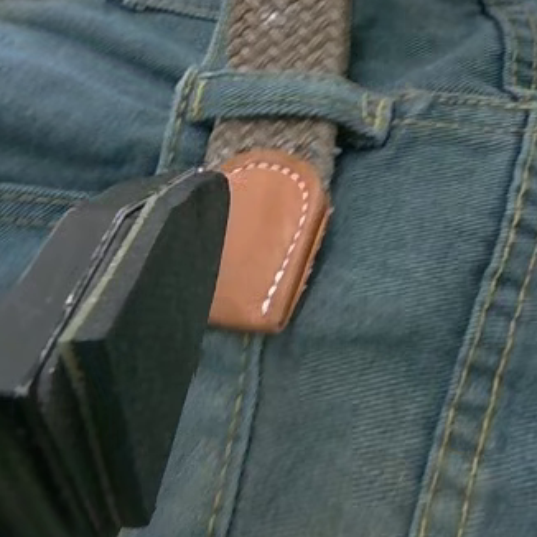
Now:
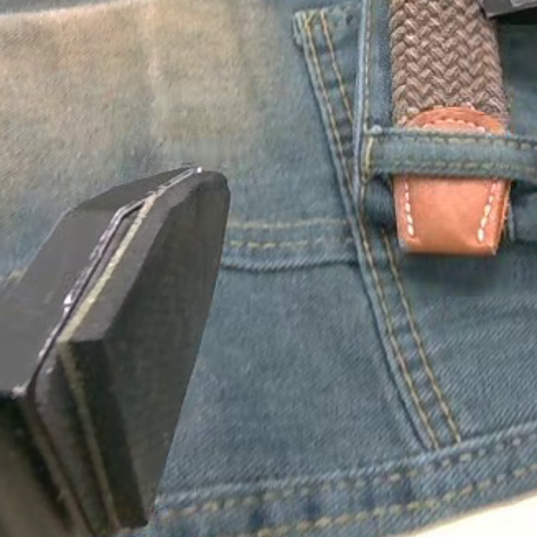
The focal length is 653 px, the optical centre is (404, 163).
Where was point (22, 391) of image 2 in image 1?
on the gripper
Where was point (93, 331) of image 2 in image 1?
on the gripper
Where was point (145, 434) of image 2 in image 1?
on the gripper
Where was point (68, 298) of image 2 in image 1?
on the gripper
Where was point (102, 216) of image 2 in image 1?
on the gripper
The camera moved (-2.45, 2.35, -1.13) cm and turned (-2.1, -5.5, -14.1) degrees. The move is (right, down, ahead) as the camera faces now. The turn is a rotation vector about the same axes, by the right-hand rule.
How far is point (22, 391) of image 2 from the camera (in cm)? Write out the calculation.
Same point in image 1: it moves with the camera, so can't triangulate
Estimated depth ≈ 5.6 cm
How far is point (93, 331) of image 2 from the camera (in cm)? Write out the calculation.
Same point in image 1: it moves with the camera, so can't triangulate
Estimated depth ≈ 6.0 cm
